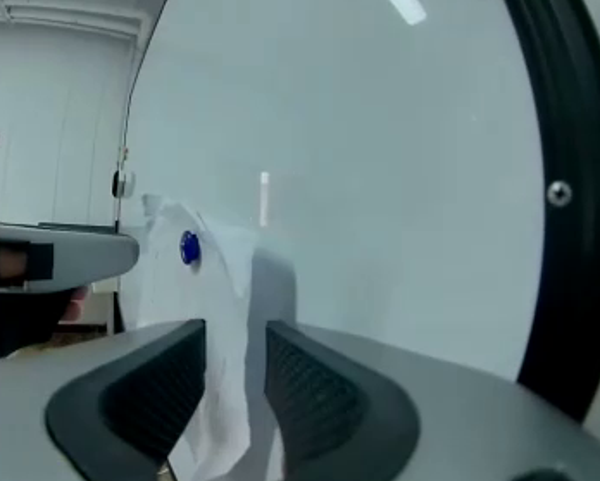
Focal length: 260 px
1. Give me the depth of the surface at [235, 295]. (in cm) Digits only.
15.5
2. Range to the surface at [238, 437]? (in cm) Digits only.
14.6
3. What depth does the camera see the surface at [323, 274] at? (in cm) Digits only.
10.7
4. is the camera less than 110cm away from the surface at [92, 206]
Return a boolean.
false
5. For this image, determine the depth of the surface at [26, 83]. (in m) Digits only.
1.089
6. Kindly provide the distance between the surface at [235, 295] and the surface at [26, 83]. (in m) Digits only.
2.603
